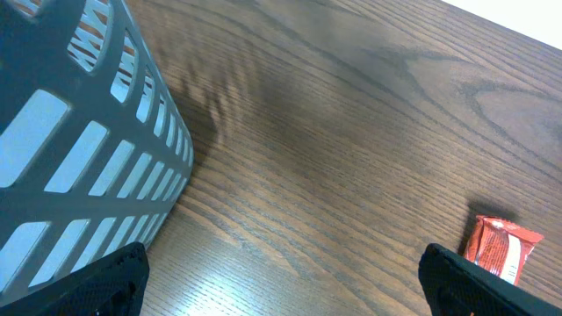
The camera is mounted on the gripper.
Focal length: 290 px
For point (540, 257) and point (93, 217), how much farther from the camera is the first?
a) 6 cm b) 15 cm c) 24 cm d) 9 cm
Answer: b
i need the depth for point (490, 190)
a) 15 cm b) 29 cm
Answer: b
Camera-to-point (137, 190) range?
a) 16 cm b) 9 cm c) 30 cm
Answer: a
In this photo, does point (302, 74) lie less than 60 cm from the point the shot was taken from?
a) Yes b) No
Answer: a
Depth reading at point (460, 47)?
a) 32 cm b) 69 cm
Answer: a
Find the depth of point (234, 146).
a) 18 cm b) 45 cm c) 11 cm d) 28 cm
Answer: d
